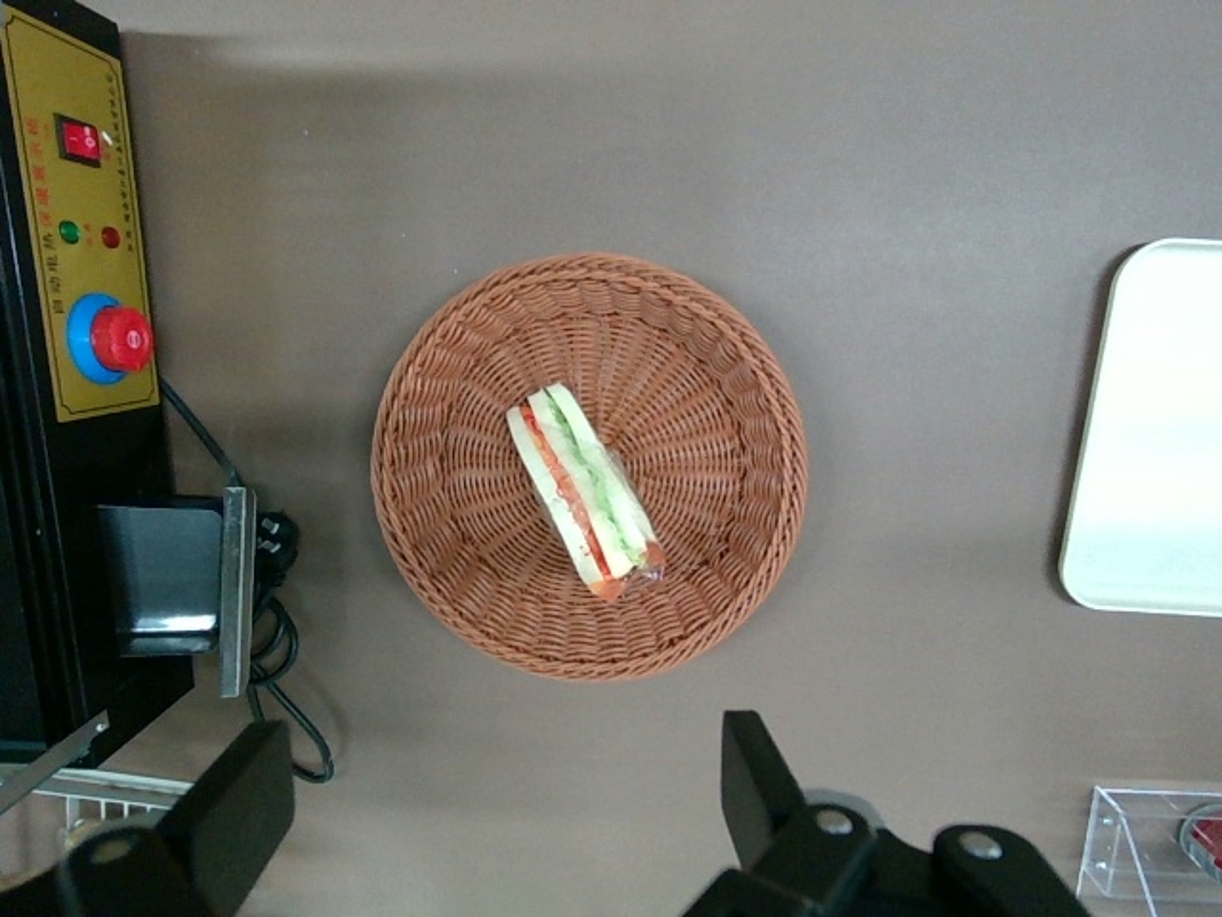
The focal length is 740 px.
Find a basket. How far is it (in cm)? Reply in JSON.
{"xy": [459, 574], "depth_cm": 53.8}
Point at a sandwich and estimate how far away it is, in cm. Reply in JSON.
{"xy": [581, 493], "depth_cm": 45.6}
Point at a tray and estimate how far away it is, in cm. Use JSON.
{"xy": [1154, 430], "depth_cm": 52.5}
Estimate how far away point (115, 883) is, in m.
0.09
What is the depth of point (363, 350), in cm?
54.0
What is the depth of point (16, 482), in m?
0.42
